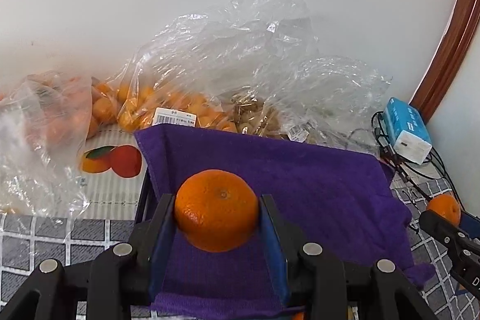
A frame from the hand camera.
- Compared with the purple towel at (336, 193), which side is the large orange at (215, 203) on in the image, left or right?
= left
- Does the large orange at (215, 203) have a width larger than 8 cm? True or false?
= false
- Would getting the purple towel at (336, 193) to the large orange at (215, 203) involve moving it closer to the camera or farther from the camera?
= closer
